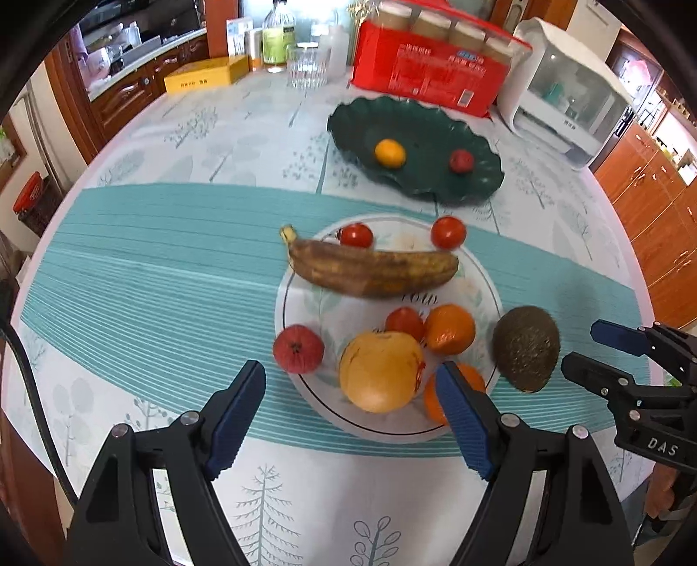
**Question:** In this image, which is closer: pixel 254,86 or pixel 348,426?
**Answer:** pixel 348,426

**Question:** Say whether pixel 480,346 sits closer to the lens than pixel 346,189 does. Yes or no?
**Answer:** yes

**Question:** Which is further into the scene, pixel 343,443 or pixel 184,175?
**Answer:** pixel 184,175

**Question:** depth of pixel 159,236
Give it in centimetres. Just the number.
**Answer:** 22.1

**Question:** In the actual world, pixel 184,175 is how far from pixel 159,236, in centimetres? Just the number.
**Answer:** 9.4

